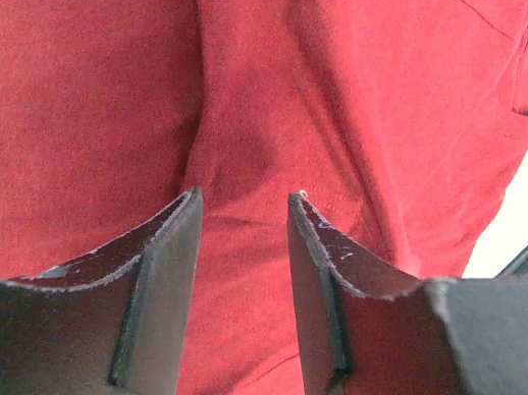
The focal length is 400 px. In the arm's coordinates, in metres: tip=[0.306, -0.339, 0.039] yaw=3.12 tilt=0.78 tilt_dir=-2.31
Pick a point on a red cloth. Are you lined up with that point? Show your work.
Red cloth: at (133, 54)
Spot straight below the gripper: (217, 182)
Error right in the picture ≈ -0.031 m
Error up in the picture ≈ 0.053 m
Picture right, in the arm's axes = (cos(yaw), sin(yaw)) = (cos(3.12), sin(3.12)) = (-1.000, 0.022)
Picture up, in the arm's axes = (-sin(yaw), cos(yaw)) = (-0.022, -1.000)
Move = error right × picture right + error up × picture up = -0.031 × (-1.000, 0.022) + 0.053 × (-0.022, -1.000) = (0.030, -0.054) m
Goal = tip + move = (0.306, -0.339) + (0.030, -0.054) = (0.336, -0.393) m
Length of the move = √(0.030² + (-0.054)²) = 0.062 m
Lined up (within 0.02 m)? 0.062 ≥ 0.02, so no
